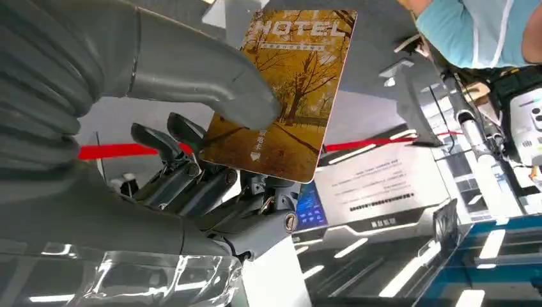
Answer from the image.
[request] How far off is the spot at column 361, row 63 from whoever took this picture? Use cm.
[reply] about 276.5 centimetres
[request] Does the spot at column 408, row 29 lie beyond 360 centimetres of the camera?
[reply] no
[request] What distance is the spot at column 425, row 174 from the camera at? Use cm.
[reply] about 618.3 centimetres
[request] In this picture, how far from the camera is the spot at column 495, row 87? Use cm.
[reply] about 151.2 centimetres
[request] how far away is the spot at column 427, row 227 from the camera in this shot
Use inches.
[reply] about 242.1 inches
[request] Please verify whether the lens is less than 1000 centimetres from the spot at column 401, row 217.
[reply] yes
